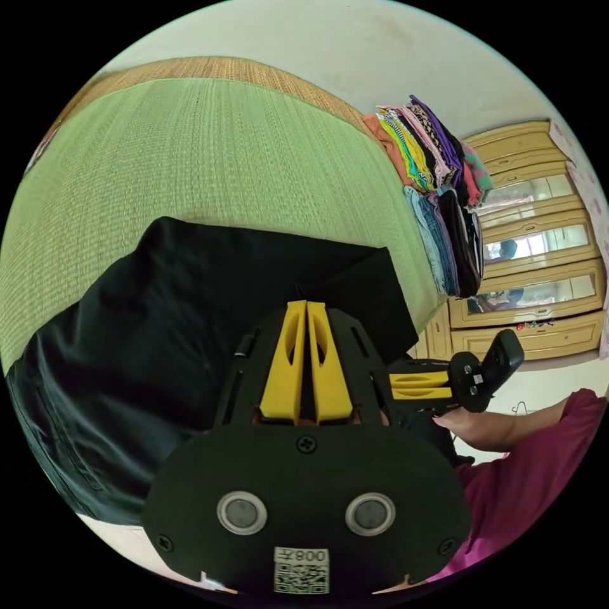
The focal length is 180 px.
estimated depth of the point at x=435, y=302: 0.831 m
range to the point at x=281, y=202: 0.340 m
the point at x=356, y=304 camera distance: 0.405 m
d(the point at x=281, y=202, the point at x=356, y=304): 0.282 m
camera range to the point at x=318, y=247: 0.373 m
